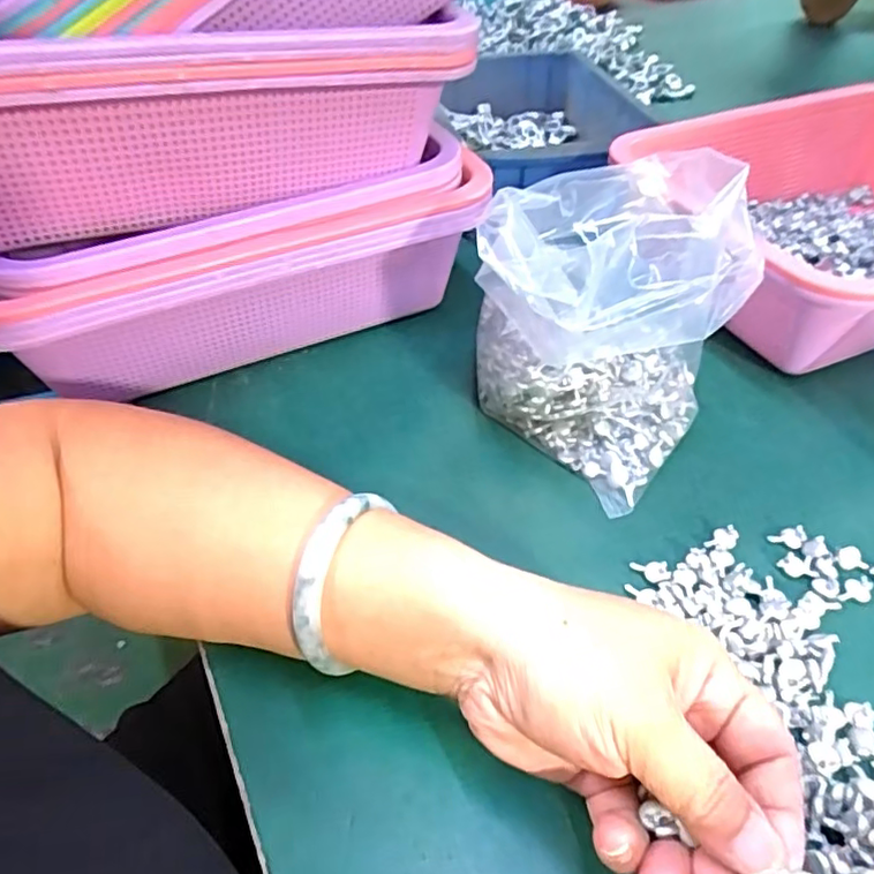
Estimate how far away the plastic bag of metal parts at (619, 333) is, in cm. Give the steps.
Edge pixels: (619, 165), (619, 518)
Real size: about 19.3 cm
Apparent size = 518 - 165 = 353 px
Focal length: about 660 px
Distance = focal length * real size / apparent size = 660 * 19.3 / 353 = 36.1 cm
